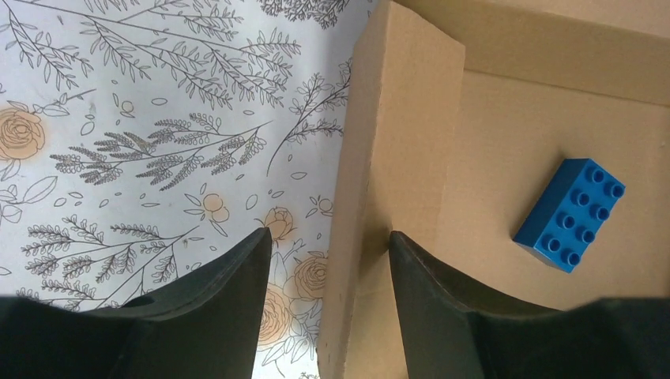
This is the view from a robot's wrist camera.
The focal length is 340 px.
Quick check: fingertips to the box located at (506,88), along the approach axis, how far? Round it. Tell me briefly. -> Looks like 10 cm.
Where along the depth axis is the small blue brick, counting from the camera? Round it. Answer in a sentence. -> Its depth is about 20 cm.
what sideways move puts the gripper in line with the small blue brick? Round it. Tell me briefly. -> Close to 15 cm to the right.
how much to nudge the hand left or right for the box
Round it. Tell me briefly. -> 11 cm to the right, approximately.
